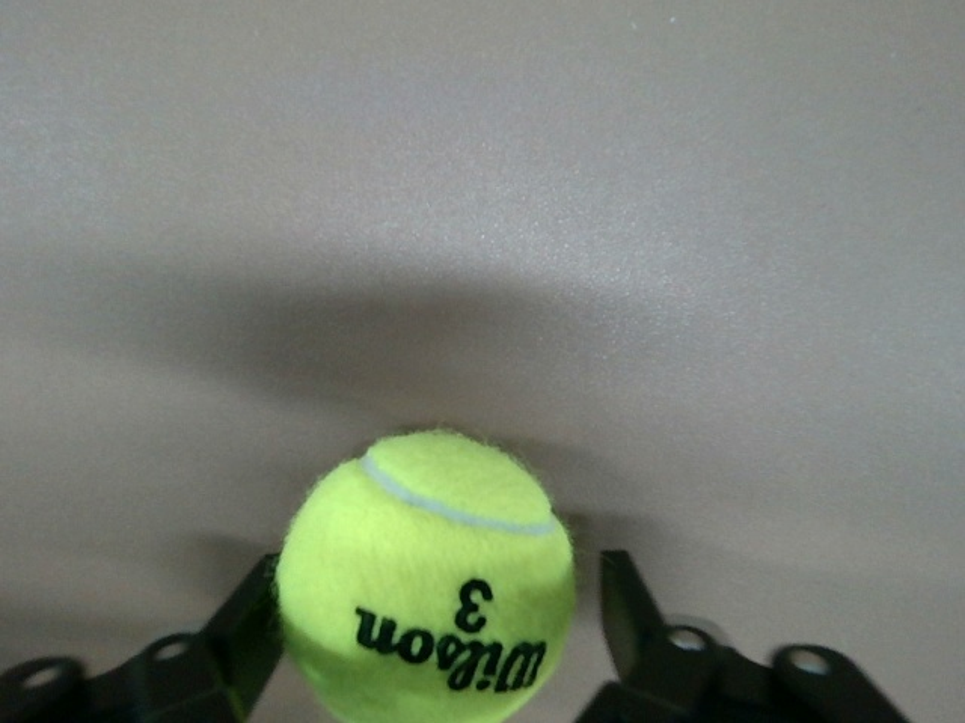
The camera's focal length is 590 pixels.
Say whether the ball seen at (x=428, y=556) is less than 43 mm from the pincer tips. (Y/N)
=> N
